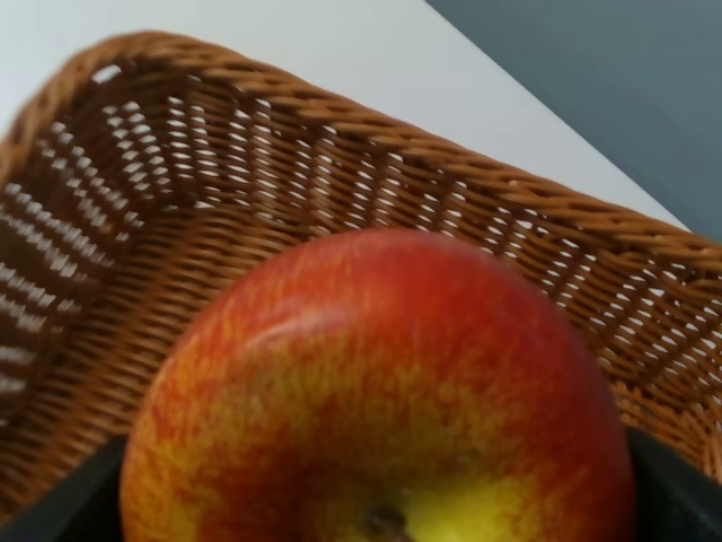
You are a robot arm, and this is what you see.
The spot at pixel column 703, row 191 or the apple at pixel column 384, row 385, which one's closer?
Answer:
the apple at pixel column 384, row 385
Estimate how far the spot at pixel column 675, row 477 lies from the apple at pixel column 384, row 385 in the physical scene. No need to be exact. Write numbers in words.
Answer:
two inches
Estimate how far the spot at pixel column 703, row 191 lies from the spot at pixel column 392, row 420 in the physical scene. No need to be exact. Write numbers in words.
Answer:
nineteen inches
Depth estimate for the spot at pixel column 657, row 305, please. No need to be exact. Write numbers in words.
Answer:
eleven inches
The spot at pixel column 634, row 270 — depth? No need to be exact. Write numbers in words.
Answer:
eleven inches
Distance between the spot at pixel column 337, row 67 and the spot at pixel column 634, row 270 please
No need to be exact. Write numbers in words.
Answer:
nine inches
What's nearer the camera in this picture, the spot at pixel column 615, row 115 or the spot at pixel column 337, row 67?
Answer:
the spot at pixel column 337, row 67
